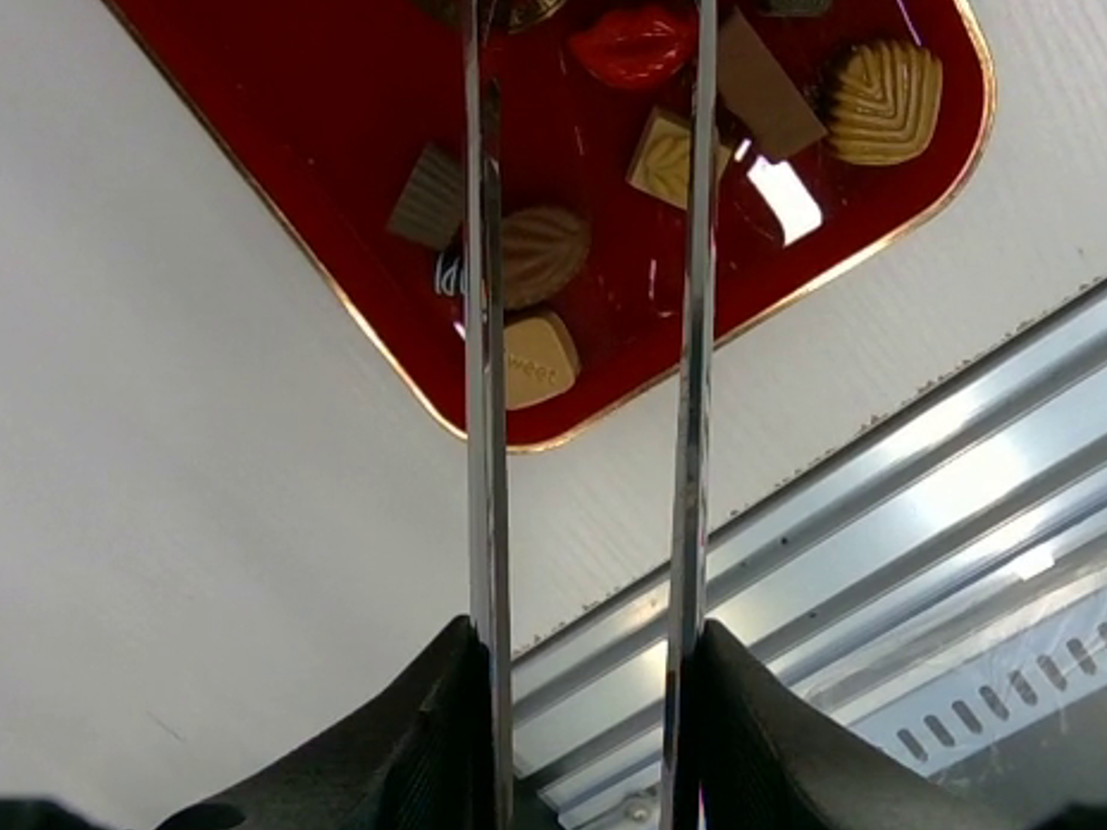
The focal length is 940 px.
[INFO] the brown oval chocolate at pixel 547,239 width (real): 0.021 m
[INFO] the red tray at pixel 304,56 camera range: 0.238 m
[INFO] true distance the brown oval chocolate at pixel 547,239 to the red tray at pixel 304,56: 0.078 m
